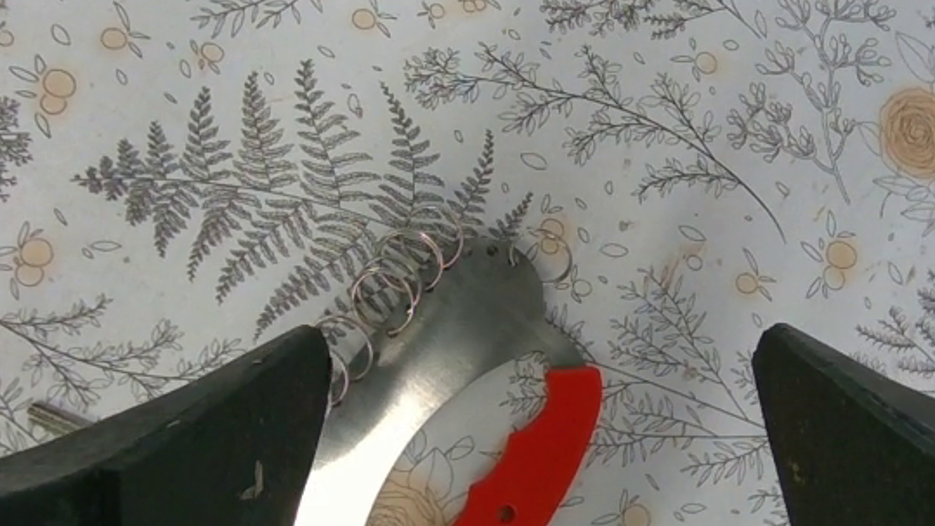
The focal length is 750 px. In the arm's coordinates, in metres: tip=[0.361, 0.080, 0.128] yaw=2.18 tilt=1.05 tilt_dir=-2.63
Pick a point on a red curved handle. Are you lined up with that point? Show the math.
Red curved handle: at (514, 500)
Spot straight below the gripper: (491, 358)
Gap right in the image ≈ 0.008 m
Gap up in the image ≈ -0.050 m
Image right, in the arm's axes = (cos(yaw), sin(yaw)) = (cos(2.18), sin(2.18)) = (-0.572, 0.820)
Image up, in the arm's axes = (-sin(yaw), cos(yaw)) = (-0.820, -0.572)
Move = gap right × image right + gap up × image up = 0.008 × (-0.572, 0.820) + (-0.050) × (-0.820, -0.572) = (0.036, 0.035) m
Goal = tip + move = (0.361, 0.080) + (0.036, 0.035) = (0.397, 0.115) m
Length of the move = √(0.036² + 0.035²) = 0.050 m
Lined up (within 0.02 m)? 0.050 ≥ 0.02, so no
